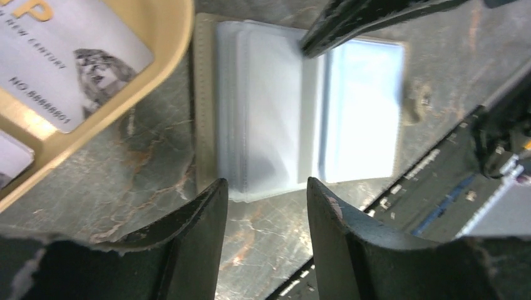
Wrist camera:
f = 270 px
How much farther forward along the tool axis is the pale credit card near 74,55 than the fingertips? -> about 2.5 cm
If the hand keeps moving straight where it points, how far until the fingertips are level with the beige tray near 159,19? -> about 4.4 cm
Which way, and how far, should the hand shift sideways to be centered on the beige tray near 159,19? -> 4.8 cm left
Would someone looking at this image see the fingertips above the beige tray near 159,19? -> no
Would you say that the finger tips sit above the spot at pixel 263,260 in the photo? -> yes
